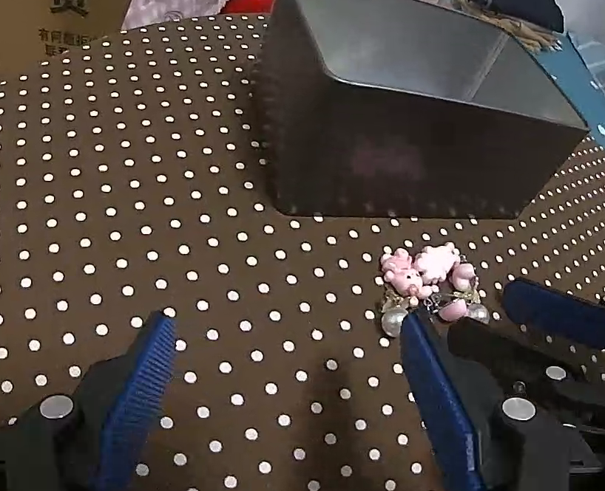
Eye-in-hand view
Depth check: which is nearer the camera, the tin near <401, 153> or point <277, 452>? Point <277, 452>
distance from camera to point <245, 323>? 15.7 cm
What's the depth to point <568, 320>? 16.8 cm
If you measured straight from point <310, 198> to the tin near <401, 153> with a ruler, what would you get? 4.1 cm
Using depth, how far is the charms near <427, 278> from point <245, 323>? 7.7 cm
Work out how far the charms near <427, 278> is from the camera's viewpoint. 18.3 cm
How far into the scene is point <310, 198>, counting from the camera? 18.4 cm
As seen in the photo, which lies farther from the camera: point <235, 35> or point <237, 396>? Point <235, 35>
